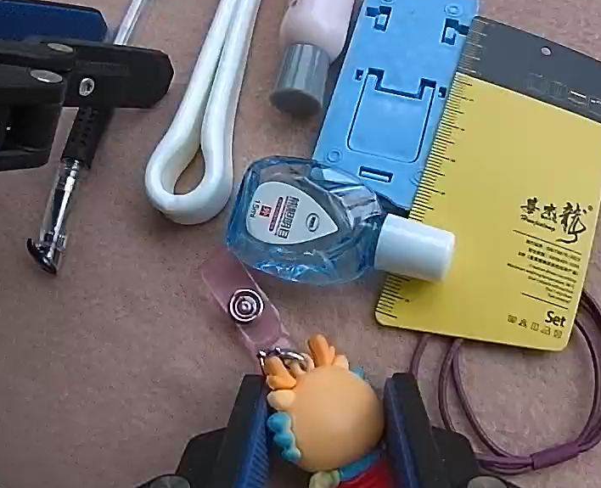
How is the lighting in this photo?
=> Fairly even, with soft shadows
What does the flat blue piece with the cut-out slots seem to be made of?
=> Hard plastic
The pink strap at (244,304): more than 30 cm from the lens or not?
=> no
Using depth, how far is the orange cartoon doll keychain at (324,414) from the pink strap at (244,304)?
=> 4.2 cm
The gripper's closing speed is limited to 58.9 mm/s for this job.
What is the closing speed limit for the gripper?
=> 58.9 mm/s
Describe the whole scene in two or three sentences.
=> Several small items are spread over a plain pinkish-brown surface, including a clear blue bottle with a white cap, a yellow card with ruler markings, a blue plastic piece, a pen and a looped white object. At the bottom, dark jaws with blue inner pads are around a cartoon figure keychain. Another black mechanical part shows at the upper left, and a purple cord loop lies at the lower right.
Okay, the surface at (210,487) versus the surface at (548,277): which one's closer to the camera?
=> the surface at (210,487)
Need to know the nearer one: the surface at (116,300) or the orange cartoon doll keychain at (324,414).
=> the orange cartoon doll keychain at (324,414)
